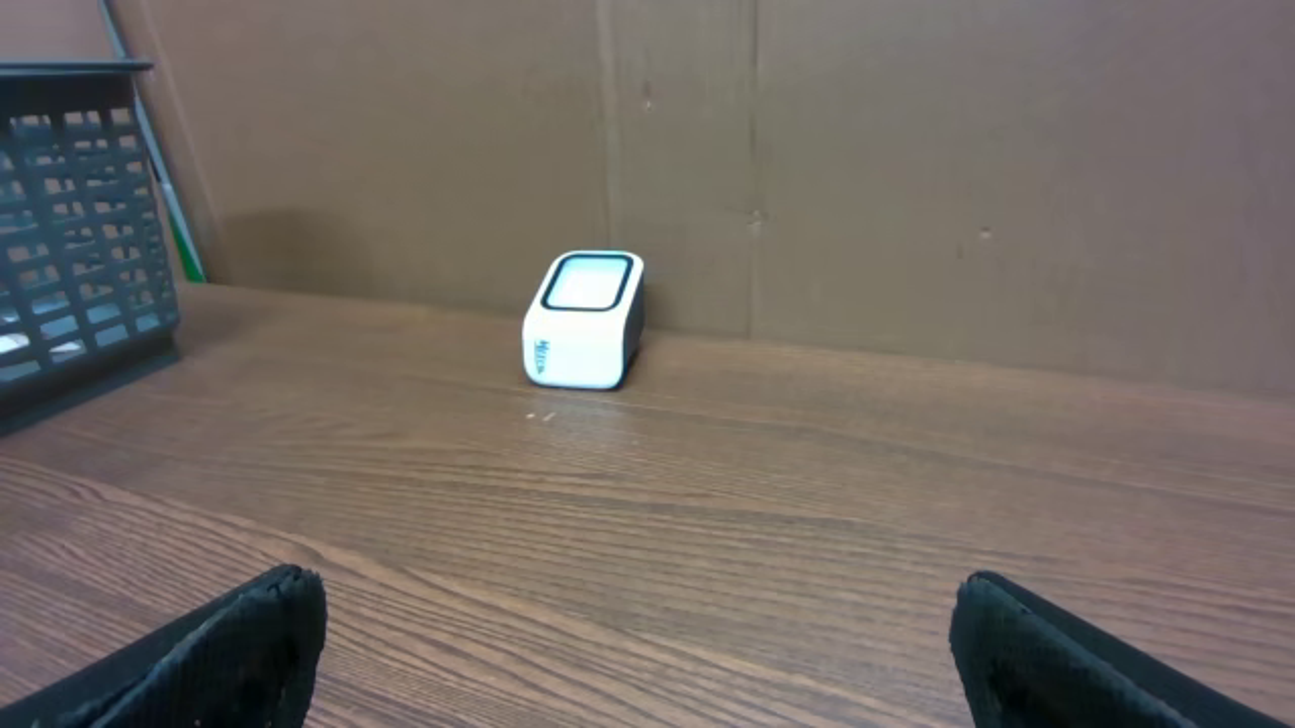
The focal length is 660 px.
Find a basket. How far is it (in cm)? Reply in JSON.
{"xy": [88, 290], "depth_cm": 57.5}
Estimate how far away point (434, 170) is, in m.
0.725
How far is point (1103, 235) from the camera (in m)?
0.505
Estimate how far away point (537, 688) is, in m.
0.300
